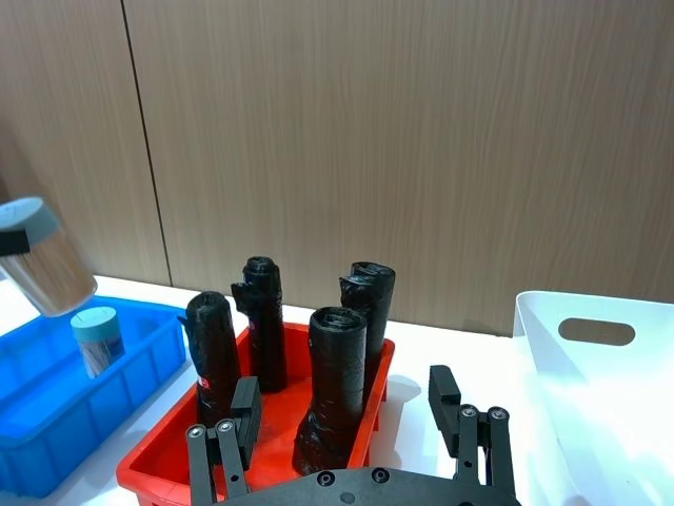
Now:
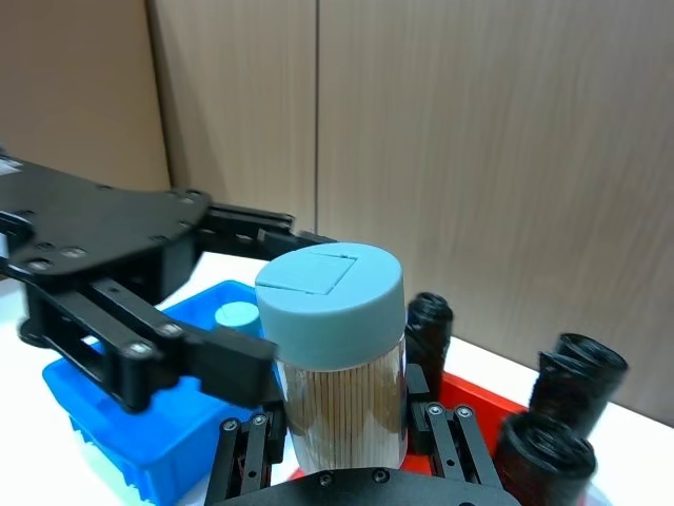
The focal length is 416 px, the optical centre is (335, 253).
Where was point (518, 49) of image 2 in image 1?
[300, 66]
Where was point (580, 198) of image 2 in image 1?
[365, 174]
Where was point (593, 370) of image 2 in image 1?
[373, 279]
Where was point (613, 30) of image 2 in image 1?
[357, 51]
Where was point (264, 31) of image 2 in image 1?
[80, 59]
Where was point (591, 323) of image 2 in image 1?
[393, 267]
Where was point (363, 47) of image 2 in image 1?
[178, 71]
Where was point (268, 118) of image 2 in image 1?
[97, 141]
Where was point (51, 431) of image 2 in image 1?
out of view
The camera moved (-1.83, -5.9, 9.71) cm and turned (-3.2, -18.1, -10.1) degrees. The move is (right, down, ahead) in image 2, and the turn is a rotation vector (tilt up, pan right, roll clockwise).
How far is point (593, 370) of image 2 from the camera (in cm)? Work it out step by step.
Same point in image 1: (373, 279)
Lens distortion: small
Corrected for the turn = (373, 279) rotated by (3.2, 18.1, 10.1) degrees = (510, 276)
Disparity in y = 276 - 370 = -94 px
Pixels from centre = 276 - 253 = 23 px
Depth = (focal length · move down - pixels from centre · move ahead) / disparity = (416 · (-5.9) - 23 · 9.71) / (-94) = (-2454.4 - 223.33) / (-94) = -2677.73 / (-94) = 28.5 cm
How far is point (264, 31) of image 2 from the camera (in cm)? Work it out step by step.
Same point in image 1: (80, 59)
Lens distortion: small
Corrected for the turn = (80, 59) rotated by (3.2, 18.1, 10.1) degrees = (266, 27)
Disparity in y = 27 - 31 = -4 px, too small to triangulate
Estimated depth ≈ 61.6 cm
